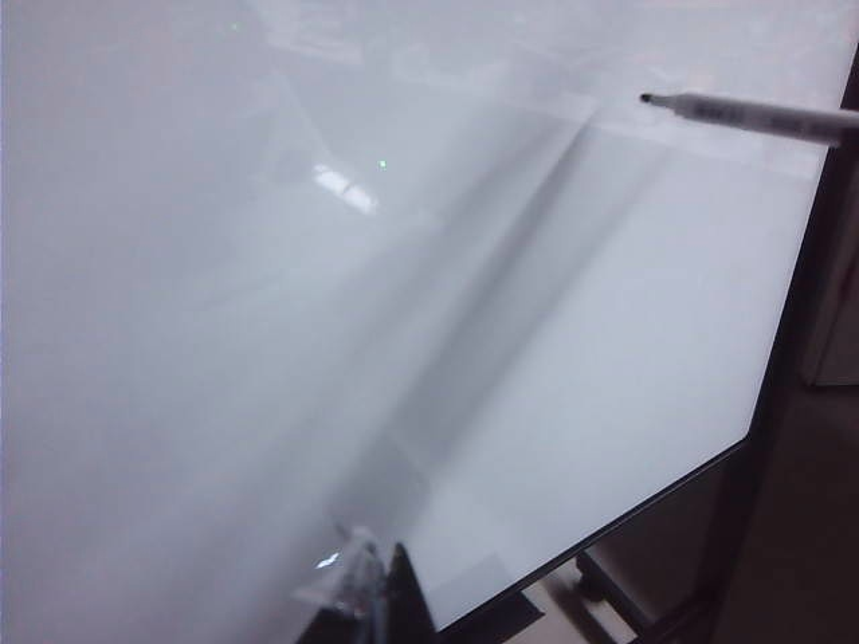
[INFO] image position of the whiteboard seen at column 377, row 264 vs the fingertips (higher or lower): higher
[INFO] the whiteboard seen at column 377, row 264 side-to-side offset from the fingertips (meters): left: 0.03
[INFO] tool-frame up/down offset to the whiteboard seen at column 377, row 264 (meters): down: 0.05
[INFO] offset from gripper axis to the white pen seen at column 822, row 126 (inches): right: 7, up: 1
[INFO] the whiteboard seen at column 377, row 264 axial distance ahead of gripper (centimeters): 23
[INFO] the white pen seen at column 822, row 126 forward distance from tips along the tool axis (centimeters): 21
